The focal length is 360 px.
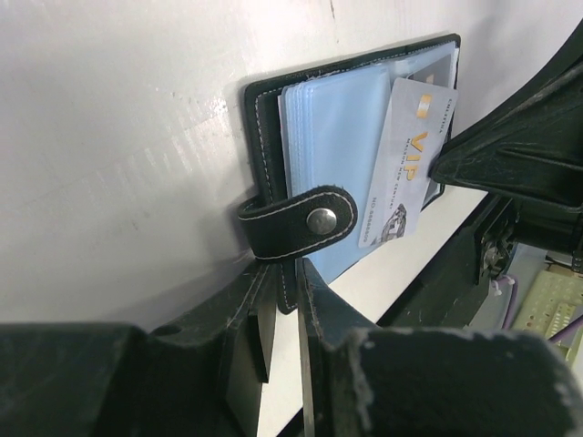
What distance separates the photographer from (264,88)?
122mm

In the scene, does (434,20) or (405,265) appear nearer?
(434,20)

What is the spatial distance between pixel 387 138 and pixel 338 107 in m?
0.041

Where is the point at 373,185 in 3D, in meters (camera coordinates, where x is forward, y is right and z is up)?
(0.177, 0.038, 0.018)

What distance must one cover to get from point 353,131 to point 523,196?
115 millimetres

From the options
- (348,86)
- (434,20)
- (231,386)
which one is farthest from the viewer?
(434,20)

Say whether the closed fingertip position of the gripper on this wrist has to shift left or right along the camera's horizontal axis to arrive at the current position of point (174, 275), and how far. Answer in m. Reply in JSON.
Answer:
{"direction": "left", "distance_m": 0.037}

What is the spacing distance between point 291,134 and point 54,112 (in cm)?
7.3

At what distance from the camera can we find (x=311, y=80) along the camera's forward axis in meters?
0.130

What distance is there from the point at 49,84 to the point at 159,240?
5.2 cm

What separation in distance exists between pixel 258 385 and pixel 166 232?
0.185 ft

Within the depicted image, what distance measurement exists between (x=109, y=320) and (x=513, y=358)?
0.112 m

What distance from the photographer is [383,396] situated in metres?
0.030

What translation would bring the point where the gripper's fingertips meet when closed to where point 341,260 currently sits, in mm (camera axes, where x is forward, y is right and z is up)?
(29, 27, -3)

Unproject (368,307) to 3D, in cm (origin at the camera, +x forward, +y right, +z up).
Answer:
(22.7, 4.7, -5.4)

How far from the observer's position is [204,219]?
12.5 cm

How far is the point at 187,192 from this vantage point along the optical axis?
0.118 m

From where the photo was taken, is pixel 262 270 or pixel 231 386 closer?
pixel 231 386

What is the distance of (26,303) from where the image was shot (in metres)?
0.094

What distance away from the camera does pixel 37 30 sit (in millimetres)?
80

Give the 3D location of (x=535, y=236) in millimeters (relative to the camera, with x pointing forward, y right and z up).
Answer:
(370, 251, -15)

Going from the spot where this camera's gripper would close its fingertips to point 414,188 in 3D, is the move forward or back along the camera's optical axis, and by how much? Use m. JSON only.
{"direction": "forward", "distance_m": 0.056}

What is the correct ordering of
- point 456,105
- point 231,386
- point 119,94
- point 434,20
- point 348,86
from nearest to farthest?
1. point 231,386
2. point 119,94
3. point 348,86
4. point 434,20
5. point 456,105

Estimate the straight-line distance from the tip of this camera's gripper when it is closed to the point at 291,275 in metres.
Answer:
0.008

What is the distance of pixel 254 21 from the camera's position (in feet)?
0.387

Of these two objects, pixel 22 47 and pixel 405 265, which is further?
pixel 405 265

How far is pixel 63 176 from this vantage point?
0.092 m
